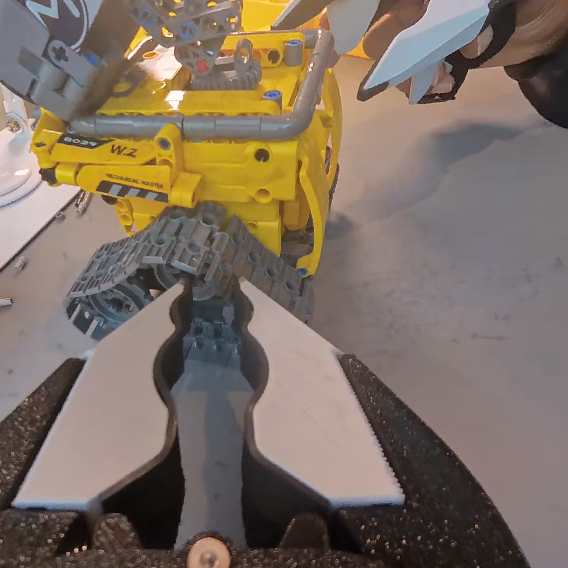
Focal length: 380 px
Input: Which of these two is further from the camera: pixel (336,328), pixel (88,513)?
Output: Pixel (336,328).
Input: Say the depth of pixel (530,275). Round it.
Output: The depth is 9 inches.
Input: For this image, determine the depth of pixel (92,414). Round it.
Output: Close to 3 inches.
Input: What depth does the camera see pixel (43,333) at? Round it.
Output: Depth: 8 inches.
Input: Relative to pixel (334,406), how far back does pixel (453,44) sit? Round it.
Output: About 5 inches further away.
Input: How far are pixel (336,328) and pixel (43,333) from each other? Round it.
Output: Roughly 7 inches.
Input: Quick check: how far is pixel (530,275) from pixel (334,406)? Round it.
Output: Estimated: 8 inches.
